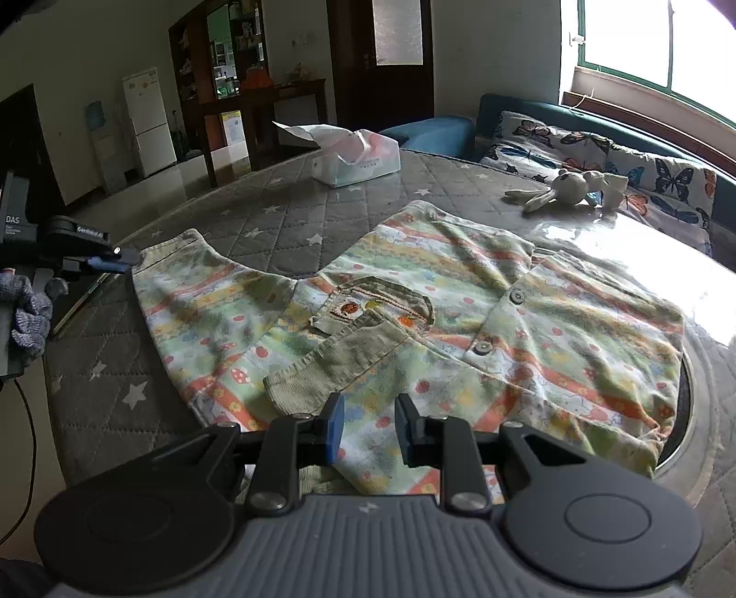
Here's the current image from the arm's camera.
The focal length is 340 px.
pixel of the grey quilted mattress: (285, 216)
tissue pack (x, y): (354, 159)
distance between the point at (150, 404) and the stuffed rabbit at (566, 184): 55 cm
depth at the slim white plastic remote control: not in this picture
